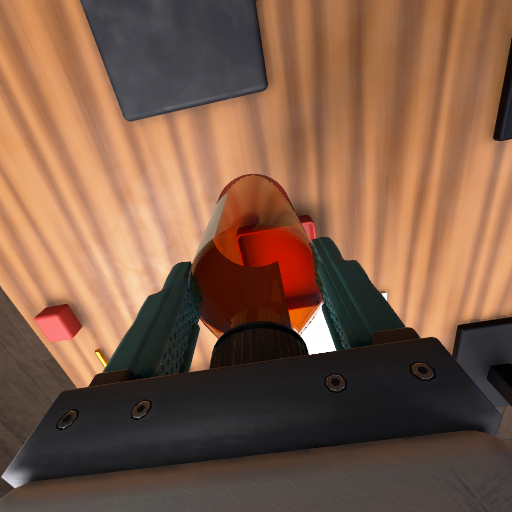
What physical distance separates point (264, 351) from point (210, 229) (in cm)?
8.3

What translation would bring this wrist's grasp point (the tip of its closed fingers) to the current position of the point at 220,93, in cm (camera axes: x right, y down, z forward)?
(-3.6, -17.8, 12.6)

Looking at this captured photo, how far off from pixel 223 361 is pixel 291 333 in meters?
0.025

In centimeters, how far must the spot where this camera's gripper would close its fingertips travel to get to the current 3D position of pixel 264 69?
23.1

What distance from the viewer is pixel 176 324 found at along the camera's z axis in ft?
0.376

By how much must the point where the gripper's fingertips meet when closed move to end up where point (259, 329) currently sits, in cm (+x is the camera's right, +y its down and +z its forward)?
(0.2, 1.5, -6.7)

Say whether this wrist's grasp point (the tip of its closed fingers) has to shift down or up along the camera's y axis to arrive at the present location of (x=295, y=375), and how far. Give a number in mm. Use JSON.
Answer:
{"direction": "down", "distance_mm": 18}

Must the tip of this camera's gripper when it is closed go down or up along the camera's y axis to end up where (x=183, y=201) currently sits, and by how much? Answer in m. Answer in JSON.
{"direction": "up", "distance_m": 0.078}

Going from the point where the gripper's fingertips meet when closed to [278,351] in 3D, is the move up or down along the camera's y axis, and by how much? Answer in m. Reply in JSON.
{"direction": "down", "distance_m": 0.019}

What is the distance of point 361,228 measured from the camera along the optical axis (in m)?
0.362

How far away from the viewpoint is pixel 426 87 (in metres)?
0.289

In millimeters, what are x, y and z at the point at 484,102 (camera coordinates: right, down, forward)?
(252, -169, 296)

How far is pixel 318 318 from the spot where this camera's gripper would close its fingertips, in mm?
302

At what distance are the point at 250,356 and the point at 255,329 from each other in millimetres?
11

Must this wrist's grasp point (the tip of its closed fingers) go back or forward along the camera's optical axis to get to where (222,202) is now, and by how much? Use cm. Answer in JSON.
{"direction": "forward", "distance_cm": 3.0}

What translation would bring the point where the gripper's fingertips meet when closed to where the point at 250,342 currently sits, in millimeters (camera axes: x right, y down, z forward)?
(-1, 18, -71)

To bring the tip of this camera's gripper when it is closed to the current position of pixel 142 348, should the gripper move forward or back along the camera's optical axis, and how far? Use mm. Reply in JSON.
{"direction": "back", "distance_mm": 61}

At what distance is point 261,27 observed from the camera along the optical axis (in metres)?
0.265

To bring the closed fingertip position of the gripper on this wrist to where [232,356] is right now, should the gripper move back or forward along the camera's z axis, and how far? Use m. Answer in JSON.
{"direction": "back", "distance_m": 0.073}

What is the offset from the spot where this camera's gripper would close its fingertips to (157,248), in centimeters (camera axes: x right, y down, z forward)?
(-13.6, -1.9, 22.0)
